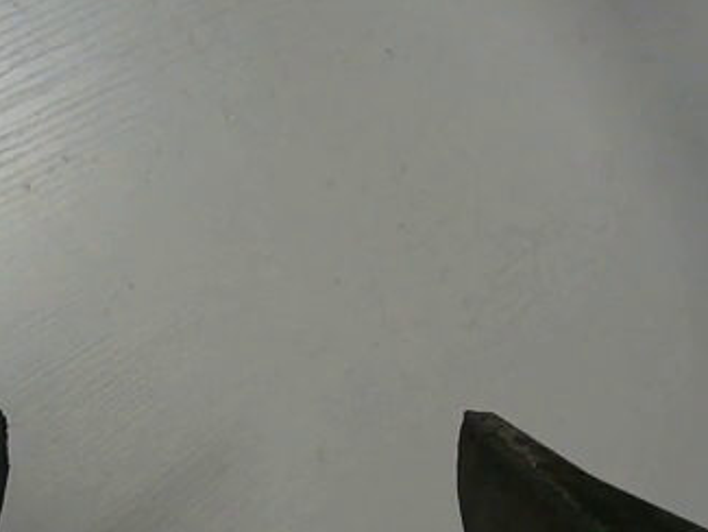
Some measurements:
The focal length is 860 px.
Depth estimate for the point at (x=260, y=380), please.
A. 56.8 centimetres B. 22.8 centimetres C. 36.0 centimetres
C. 36.0 centimetres
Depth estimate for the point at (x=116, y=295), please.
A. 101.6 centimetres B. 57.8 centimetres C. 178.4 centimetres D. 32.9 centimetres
D. 32.9 centimetres
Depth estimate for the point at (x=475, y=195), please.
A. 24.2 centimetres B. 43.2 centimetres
B. 43.2 centimetres
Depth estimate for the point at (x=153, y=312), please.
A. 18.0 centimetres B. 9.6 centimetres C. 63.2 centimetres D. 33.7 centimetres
D. 33.7 centimetres
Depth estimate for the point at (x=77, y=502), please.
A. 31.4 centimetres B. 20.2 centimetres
A. 31.4 centimetres
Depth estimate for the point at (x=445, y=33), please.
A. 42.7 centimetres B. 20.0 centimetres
A. 42.7 centimetres
